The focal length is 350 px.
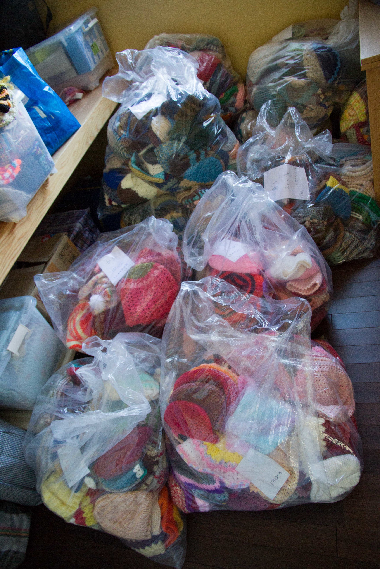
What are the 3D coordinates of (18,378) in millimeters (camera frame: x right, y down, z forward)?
(-486, 266, 984)

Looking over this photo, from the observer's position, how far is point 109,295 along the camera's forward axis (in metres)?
1.02

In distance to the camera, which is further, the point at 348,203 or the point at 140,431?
the point at 348,203

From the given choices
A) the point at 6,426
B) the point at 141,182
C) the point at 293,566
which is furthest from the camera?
the point at 141,182

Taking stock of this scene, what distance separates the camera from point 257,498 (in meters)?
0.80

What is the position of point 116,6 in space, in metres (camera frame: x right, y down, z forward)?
(-0.30, -1.13, 1.40)

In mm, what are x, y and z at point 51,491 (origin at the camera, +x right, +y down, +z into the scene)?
(-336, 504, 843)

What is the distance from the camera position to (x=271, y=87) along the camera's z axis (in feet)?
4.07

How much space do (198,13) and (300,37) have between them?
414 mm

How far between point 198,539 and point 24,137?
1.15 m

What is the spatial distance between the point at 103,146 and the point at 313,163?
110cm

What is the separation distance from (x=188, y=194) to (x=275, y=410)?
78cm

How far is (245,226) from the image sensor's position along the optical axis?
1003mm

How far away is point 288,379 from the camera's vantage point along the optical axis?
0.80 m

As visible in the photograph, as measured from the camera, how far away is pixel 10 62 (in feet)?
3.25

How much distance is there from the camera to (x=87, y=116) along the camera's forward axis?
1.30 m

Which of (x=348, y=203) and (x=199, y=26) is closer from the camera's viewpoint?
(x=348, y=203)

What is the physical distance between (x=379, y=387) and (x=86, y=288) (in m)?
0.88

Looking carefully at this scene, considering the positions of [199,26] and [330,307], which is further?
[199,26]

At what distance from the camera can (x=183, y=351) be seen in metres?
0.90

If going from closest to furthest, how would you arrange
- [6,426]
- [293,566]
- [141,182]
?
[293,566] < [6,426] < [141,182]

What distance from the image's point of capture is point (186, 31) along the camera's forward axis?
4.67 feet

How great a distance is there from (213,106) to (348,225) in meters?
0.59
